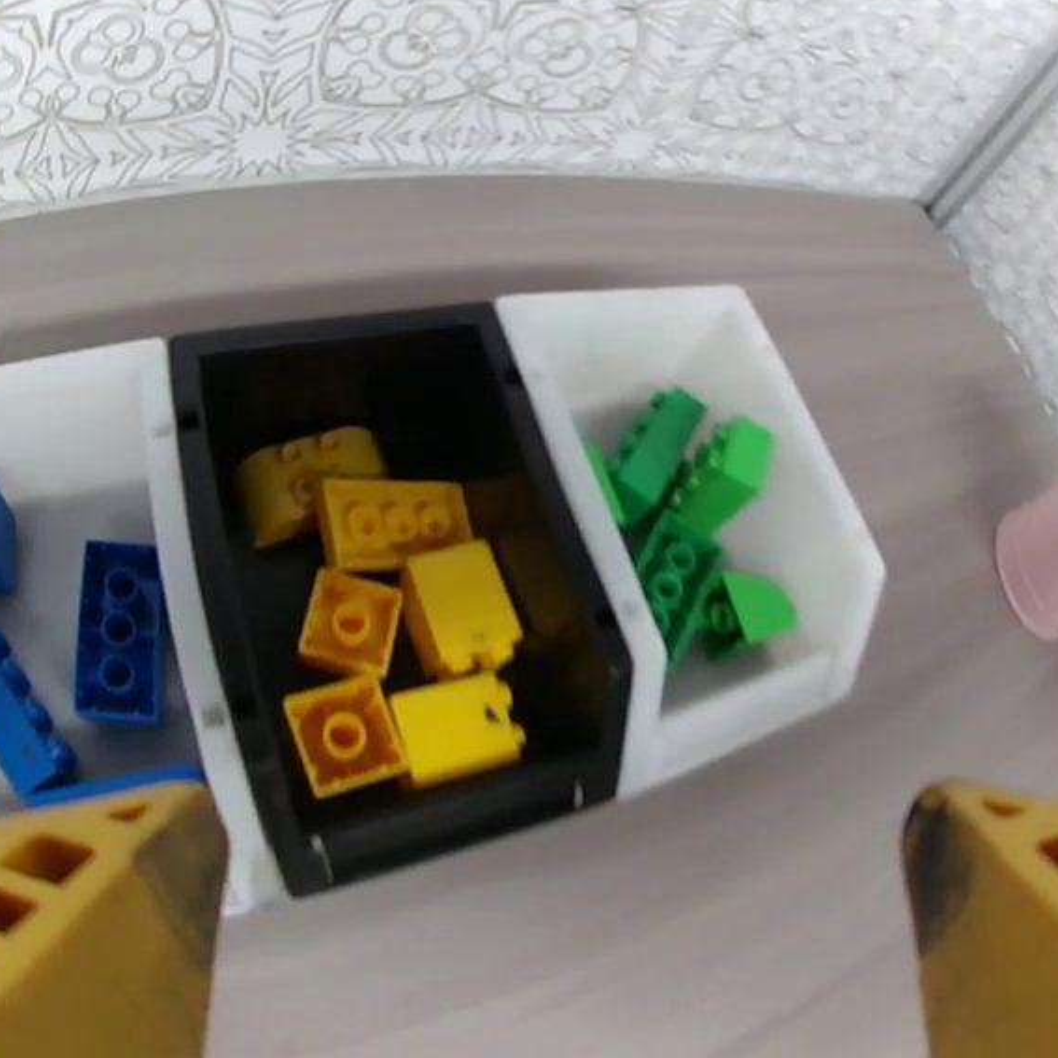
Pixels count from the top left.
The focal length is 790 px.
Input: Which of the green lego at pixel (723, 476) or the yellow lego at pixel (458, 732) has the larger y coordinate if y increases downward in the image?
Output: the yellow lego
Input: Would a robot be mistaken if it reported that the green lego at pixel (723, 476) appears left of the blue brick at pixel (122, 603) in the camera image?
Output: yes
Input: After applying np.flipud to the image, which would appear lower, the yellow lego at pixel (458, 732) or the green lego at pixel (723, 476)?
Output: the green lego
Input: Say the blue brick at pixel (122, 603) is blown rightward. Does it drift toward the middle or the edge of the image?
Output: the middle
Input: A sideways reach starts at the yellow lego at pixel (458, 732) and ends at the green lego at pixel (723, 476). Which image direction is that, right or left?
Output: right
